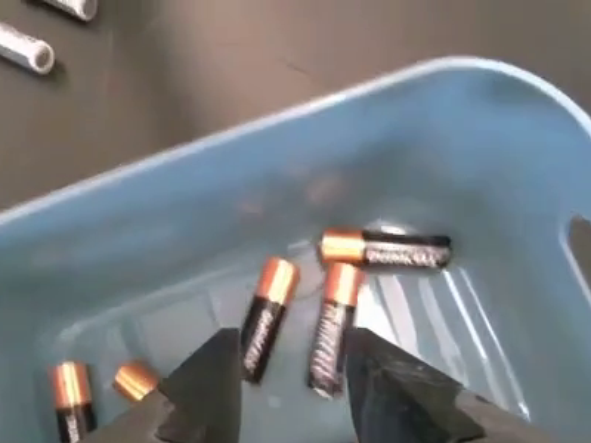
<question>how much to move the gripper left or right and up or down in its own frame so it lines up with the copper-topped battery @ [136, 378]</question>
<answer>5.2 centimetres left, 4.8 centimetres down</answer>
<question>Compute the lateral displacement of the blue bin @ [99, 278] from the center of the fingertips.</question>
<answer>6.7 centimetres left</answer>
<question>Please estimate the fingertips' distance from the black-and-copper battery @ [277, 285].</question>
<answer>7.7 centimetres</answer>
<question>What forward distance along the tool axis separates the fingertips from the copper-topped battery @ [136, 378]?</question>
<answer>6.2 centimetres</answer>
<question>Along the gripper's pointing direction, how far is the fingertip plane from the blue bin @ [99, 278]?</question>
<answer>7.9 centimetres</answer>
